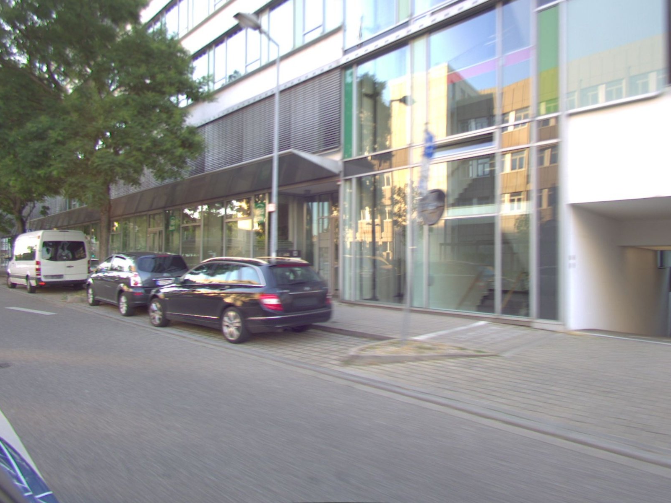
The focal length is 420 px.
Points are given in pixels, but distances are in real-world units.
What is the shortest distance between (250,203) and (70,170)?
21.7 ft

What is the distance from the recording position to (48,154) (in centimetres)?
1106

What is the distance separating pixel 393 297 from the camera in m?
13.6

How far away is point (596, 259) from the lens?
9.64 meters

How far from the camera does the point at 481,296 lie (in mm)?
13143

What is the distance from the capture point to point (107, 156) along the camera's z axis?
36.8ft

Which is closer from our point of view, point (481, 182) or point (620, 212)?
point (620, 212)

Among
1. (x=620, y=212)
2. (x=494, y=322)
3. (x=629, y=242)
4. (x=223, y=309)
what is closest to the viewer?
(x=223, y=309)

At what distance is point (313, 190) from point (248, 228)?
3271mm

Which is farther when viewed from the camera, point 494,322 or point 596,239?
point 596,239

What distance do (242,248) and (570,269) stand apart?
11320mm

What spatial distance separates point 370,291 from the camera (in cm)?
1271

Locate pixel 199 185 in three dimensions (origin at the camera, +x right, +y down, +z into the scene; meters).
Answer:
(-4.82, -2.28, 14.89)

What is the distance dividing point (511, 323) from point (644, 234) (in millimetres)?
5753

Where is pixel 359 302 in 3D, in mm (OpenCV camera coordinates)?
(683, 1409, 11886)

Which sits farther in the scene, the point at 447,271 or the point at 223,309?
the point at 447,271

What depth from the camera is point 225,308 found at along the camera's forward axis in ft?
23.3

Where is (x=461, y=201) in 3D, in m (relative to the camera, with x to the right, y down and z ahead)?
(3.58, -1.37, 11.81)

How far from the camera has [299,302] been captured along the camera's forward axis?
7043mm

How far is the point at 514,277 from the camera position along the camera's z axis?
1588cm

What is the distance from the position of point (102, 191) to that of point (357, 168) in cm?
692

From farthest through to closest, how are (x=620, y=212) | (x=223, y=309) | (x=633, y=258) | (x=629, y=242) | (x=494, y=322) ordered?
(x=633, y=258), (x=629, y=242), (x=620, y=212), (x=494, y=322), (x=223, y=309)

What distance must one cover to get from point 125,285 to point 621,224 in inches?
525
